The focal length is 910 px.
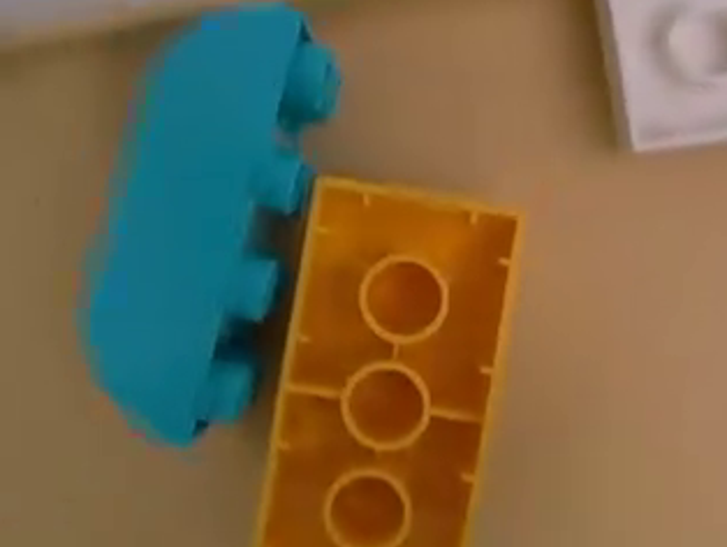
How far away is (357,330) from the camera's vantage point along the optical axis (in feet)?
0.458

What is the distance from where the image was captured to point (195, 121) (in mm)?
129

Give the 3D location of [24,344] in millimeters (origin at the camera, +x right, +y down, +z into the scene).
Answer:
(-60, 12, 163)

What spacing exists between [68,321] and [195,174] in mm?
49

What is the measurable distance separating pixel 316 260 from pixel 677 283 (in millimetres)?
65

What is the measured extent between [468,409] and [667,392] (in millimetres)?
42

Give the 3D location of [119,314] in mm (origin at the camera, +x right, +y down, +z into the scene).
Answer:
(-34, 6, 130)

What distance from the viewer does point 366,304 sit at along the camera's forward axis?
0.450 ft

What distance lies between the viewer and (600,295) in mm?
157

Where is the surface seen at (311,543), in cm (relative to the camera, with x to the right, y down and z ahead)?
(-0.8, 4.1, 14.0)

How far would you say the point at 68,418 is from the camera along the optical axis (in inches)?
6.41

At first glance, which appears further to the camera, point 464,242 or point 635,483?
point 635,483

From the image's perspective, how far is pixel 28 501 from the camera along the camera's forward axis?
16.4cm

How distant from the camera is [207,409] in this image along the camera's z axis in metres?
0.134

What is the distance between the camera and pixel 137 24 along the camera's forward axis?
156 millimetres

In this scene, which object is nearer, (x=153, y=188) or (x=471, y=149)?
(x=153, y=188)

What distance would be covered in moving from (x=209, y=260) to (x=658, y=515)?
9.1cm

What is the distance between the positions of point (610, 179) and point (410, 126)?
0.036 meters

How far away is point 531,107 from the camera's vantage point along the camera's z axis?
157mm

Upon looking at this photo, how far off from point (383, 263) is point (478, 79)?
0.138ft

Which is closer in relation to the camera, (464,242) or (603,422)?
(464,242)
